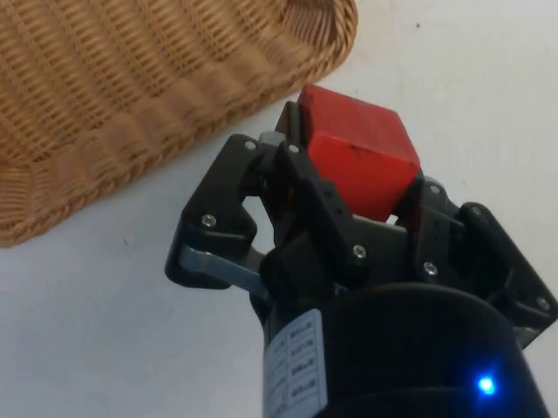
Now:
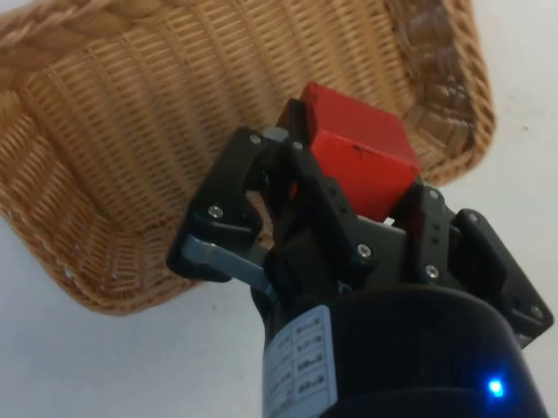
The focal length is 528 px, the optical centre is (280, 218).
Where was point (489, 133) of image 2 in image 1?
[351, 21]
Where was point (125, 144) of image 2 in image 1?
out of view
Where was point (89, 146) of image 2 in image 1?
out of view
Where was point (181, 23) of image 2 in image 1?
out of view
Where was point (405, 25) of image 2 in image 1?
out of view
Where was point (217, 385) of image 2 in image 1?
[146, 322]
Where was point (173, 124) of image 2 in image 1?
[36, 46]
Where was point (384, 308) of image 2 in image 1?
on the gripper
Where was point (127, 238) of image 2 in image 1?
[15, 172]
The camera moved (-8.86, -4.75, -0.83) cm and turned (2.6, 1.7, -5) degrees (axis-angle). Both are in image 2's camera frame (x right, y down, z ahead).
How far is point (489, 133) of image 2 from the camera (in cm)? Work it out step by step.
Match in image 1: (351, 21)
Lens distortion: small
Corrected for the turn = (351, 21) rotated by (-2.6, -1.7, 5) degrees = (350, 55)
Disparity in x = 350 - 489 = -139 px
Pixels from centre = 350 - 280 = 70 px
Depth = (focal length × move right - pixels from centre × move ahead) / disparity = (528 × (-8.86) - 70 × (-0.83)) / (-139) = (-4678.08 - (-58.1)) / (-139) = -4619.98 / (-139) = 33.2 cm
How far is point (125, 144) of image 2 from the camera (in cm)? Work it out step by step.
Match in image 1: out of view, so can't triangulate
Depth ≈ 36.3 cm
